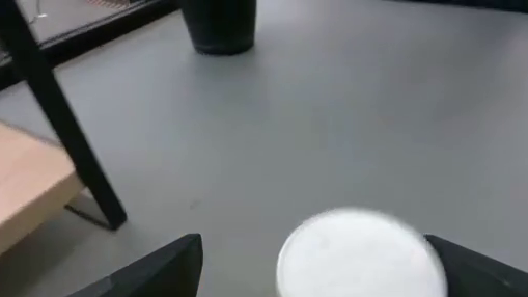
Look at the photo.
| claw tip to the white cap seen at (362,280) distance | 28 mm. |
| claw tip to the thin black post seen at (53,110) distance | 113 mm. |
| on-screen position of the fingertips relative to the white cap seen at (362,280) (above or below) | Above. |
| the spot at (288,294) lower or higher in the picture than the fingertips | Lower. |
